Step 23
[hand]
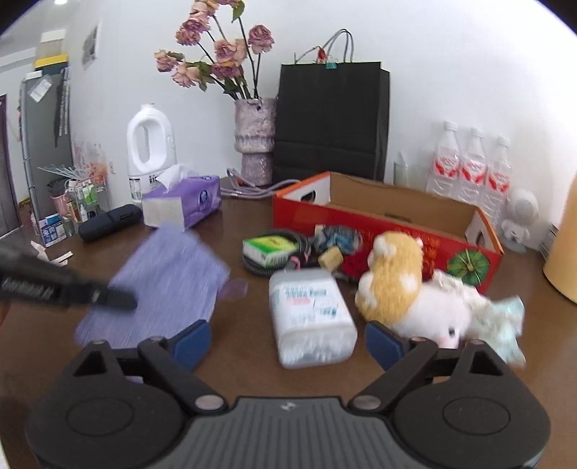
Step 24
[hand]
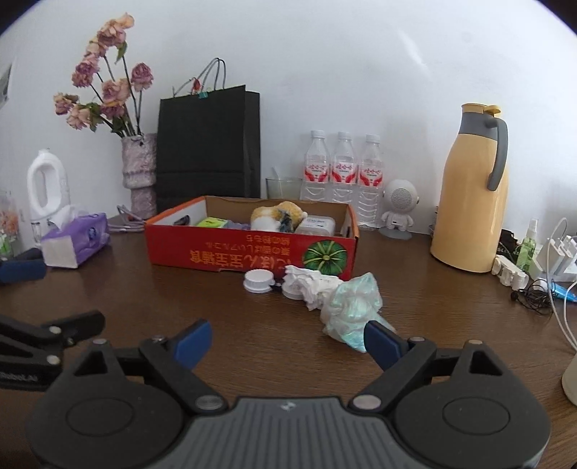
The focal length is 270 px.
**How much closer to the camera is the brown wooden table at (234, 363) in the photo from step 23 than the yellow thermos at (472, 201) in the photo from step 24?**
163 millimeters.

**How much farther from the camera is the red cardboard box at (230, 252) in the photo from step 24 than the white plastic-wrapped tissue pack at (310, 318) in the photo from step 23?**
160 millimeters.

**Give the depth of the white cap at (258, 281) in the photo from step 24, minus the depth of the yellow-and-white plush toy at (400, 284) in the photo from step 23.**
119 millimeters.

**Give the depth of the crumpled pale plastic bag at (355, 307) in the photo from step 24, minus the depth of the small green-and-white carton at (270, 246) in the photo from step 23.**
-98 millimeters.

